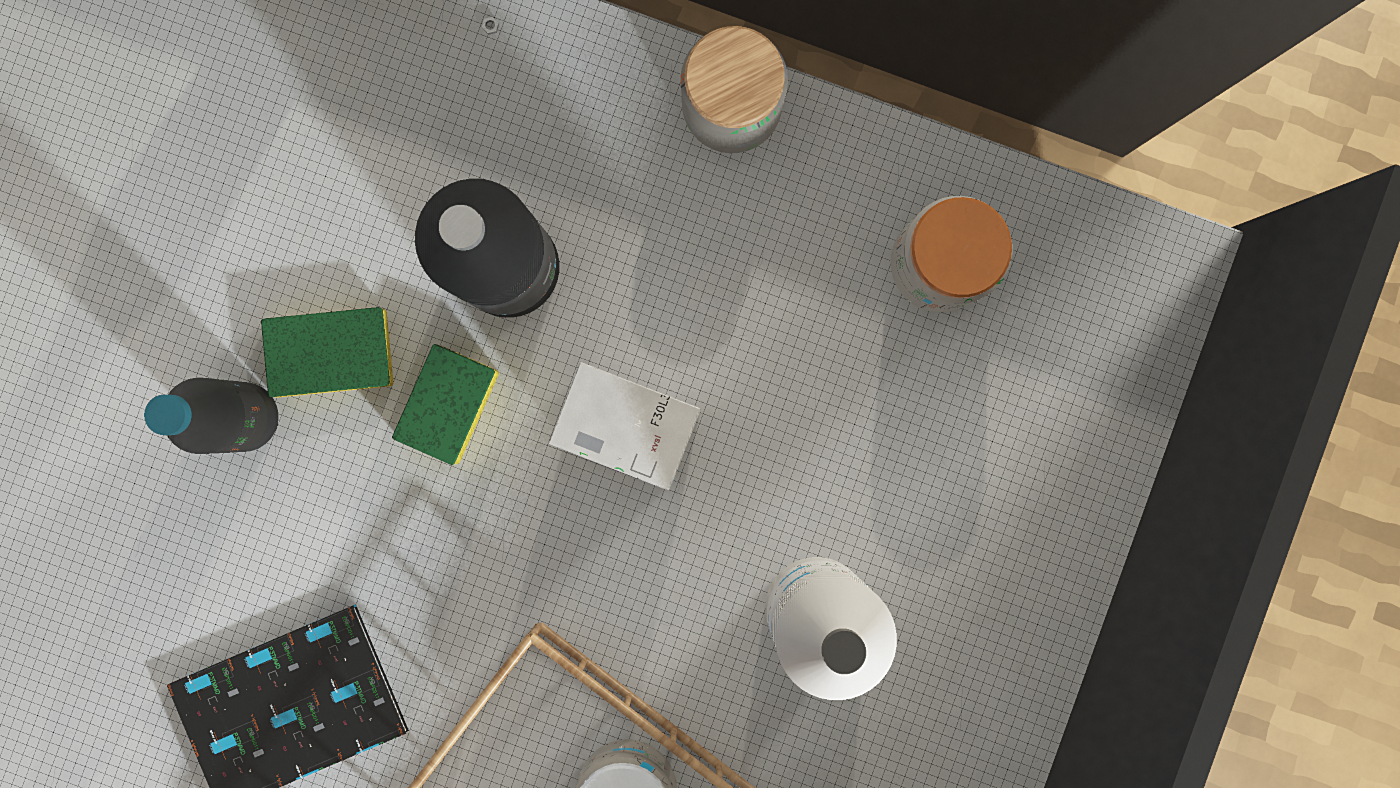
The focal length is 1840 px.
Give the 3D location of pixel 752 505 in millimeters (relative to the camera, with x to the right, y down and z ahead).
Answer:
(45, 95, 1572)

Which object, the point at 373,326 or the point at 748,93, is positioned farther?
the point at 373,326

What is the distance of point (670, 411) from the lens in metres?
1.408

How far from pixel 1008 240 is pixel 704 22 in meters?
1.087

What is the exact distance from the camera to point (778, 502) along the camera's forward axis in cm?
157.2

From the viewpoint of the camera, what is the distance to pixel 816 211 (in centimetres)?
157.7

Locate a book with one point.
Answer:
(289,705)

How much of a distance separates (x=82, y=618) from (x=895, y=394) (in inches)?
28.41

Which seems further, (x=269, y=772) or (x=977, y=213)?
(x=269, y=772)

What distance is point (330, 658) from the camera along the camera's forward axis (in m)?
1.555

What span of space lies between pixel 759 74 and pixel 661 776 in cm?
56.5

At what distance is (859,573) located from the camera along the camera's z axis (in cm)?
157.1

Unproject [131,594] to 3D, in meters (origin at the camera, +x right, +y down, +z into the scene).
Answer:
(-0.486, 0.172, 1.571)

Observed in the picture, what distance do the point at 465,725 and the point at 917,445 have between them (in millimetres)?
446

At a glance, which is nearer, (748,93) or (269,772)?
(748,93)

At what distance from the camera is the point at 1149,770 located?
1294 millimetres

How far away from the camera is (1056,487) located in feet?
5.156

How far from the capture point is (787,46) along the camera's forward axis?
2.431 meters
